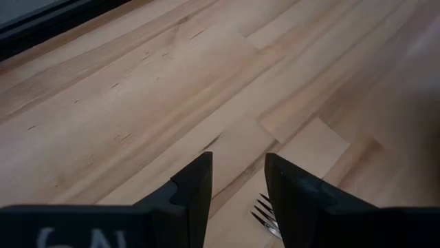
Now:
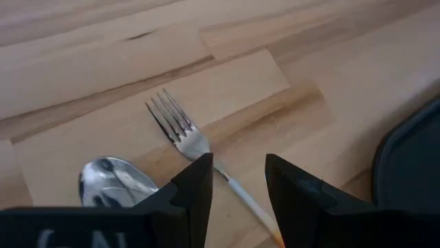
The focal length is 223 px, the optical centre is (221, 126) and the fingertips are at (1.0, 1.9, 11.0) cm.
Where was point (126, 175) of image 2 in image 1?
out of view
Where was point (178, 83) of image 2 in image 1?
[257, 176]
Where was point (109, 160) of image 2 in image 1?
out of view
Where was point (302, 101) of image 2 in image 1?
[366, 156]
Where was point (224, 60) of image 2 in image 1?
[287, 141]
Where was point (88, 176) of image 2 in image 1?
out of view
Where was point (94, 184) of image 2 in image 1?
out of view
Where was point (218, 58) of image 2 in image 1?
[282, 141]
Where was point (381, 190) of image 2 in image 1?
out of view
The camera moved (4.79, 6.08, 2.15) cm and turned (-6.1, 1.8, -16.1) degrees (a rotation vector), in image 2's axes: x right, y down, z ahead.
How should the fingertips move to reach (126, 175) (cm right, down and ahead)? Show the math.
Same point in image 1: out of view, so can't triangulate
Depth by eye ≈ 13.0 cm
Right of the camera = (x − centre x) × depth ÷ focal length = (126 − 221) × 13.0 ÷ 223 = -5.5 cm
Down from the camera = (y − centre y) × depth ÷ focal length = (175 − 126) × 13.0 ÷ 223 = 2.9 cm
From the fingertips = (right, down, depth) − fingertips = (-5.5, 2.9, 13.0) − (1.0, 1.9, 11.0) = (-6.5, 1.0, 2.0) cm
Between the fingers? no
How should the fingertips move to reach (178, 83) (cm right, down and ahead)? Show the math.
Same point in image 1: (257, 176)
Lens distortion: small
Without the rotation = (257, 176) rotated by (6.1, -1.8, 16.1) degrees = (238, 159)
Shift in y = 159 − 83 = 76 px
Pixels from centre = 159 − 126 = 33 px
Depth = (focal length × move down − pixels from centre × move ahead) ÷ shift = (223 × 6.08 − 33 × 2.15) ÷ 76 = (1355.84 − 70.95) ÷ 76 = 1284.89 ÷ 76 = 16.9 cm
Right of the camera = (x − centre x) × depth ÷ focal length = (178 − 221) × 16.9 ÷ 223 = -3.3 cm
Down from the camera = (y − centre y) × depth ÷ focal length = (83 − 126) × 16.9 ÷ 223 = -3.3 cm
From the fingertips = (right, down, depth) − fingertips = (-3.3, -3.3, 16.9) − (1.0, 1.9, 11.0) = (-4.3, -5.2, 5.9) cm
Between the fingers? no
